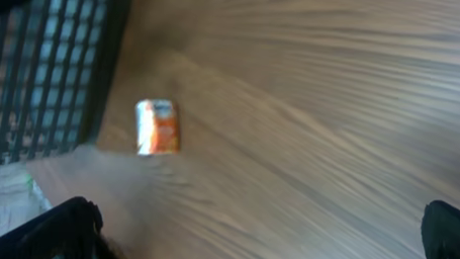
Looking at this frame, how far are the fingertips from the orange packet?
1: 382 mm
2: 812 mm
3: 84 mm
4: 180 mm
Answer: 1: 382 mm
